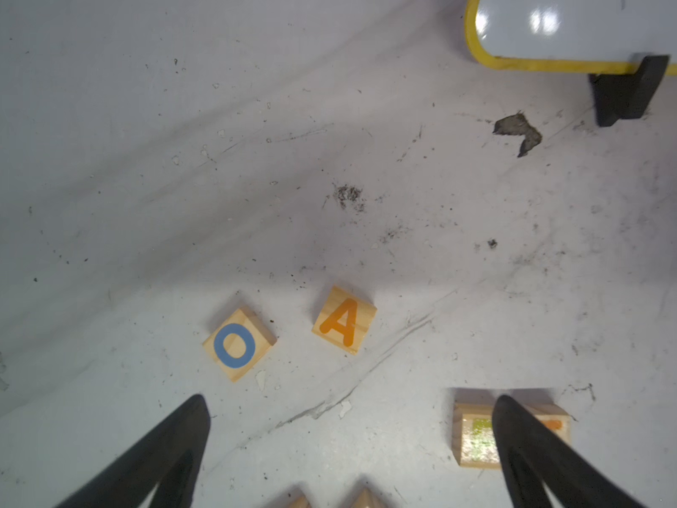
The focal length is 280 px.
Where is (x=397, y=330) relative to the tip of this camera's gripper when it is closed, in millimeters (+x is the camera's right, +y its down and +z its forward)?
(33, -3, 87)

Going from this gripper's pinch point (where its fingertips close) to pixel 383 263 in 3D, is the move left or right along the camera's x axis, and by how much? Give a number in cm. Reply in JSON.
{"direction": "right", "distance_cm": 2.4}

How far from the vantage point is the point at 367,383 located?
18.2 centimetres

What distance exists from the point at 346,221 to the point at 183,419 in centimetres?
13.0

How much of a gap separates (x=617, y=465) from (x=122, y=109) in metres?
0.389

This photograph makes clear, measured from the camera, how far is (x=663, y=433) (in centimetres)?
17.4

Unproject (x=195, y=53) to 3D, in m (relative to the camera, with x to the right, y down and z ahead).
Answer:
(-0.095, -0.125, 0.194)

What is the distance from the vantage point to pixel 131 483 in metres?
0.067

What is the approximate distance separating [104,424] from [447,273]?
23.5 cm

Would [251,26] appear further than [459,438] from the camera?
Yes

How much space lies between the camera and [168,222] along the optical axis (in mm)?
191

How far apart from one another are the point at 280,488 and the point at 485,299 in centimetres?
17.2

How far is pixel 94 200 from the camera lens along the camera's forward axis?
193mm

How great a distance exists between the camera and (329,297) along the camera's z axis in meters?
0.171

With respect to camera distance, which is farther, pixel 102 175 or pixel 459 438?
pixel 102 175

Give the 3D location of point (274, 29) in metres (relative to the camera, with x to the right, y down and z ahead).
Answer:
(-0.042, -0.142, 0.193)

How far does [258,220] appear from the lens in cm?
18.9

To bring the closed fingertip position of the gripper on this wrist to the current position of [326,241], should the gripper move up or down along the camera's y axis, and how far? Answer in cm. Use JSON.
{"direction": "up", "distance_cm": 5.7}

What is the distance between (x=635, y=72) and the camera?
0.504 ft

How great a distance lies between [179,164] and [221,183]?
0.029 m

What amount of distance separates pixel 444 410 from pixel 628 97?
21.1cm

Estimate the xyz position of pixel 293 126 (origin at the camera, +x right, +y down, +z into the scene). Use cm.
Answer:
(-2.9, -7.9, 19.0)

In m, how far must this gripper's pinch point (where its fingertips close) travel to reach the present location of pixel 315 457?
0.113

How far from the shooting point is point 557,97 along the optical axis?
7.27 inches

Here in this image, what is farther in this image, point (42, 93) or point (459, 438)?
point (42, 93)
